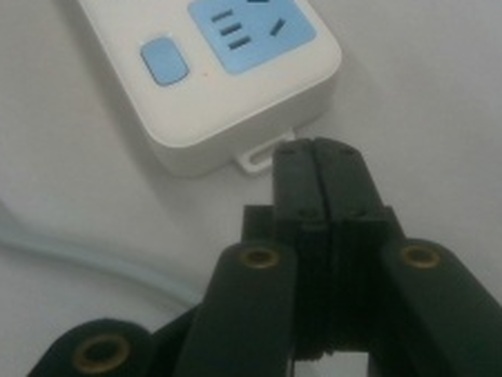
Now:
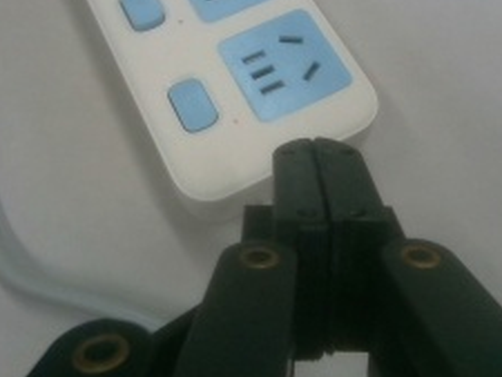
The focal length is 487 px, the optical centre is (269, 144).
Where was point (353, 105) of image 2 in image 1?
[318, 57]
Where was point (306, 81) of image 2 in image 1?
[272, 36]
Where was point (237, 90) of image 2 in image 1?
[207, 46]
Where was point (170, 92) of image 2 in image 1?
[143, 50]
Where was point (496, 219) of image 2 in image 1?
[460, 167]
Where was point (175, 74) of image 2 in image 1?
[147, 34]
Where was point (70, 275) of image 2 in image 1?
[50, 230]
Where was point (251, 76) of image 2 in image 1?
[219, 34]
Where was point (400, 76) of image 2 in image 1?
[366, 39]
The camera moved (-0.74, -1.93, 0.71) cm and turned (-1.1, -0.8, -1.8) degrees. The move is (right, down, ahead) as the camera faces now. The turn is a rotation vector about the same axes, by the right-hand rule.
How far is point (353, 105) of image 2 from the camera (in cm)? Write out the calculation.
In image 1: (318, 57)
Lens distortion: small
With the camera's turn undone = (318, 57) rotated by (1.1, 0.8, 1.8) degrees = (328, 49)
Disparity in y = 49 − 105 = -56 px
Pixels from centre = 49 − 144 = -95 px
Depth = (focal length × move down − pixels from centre × move ahead) ÷ disparity = (487 × (-1.93) − (-95) × 0.71) ÷ (-56) = (-939.91 − (-67.45)) ÷ (-56) = -872.46 ÷ (-56) = 15.6 cm
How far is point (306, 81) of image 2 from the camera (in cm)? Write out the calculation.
In image 1: (272, 36)
Lens distortion: small
With the camera's turn undone = (272, 36) rotated by (1.1, 0.8, 1.8) degrees = (282, 26)
Disparity in y = 26 − 81 = -55 px
Pixels from centre = 26 − 144 = -118 px
Depth = (focal length × move down − pixels from centre × move ahead) ÷ disparity = (487 × (-1.93) − (-118) × 0.71) ÷ (-55) = (-939.91 − (-83.78)) ÷ (-55) = -856.13 ÷ (-55) = 15.6 cm
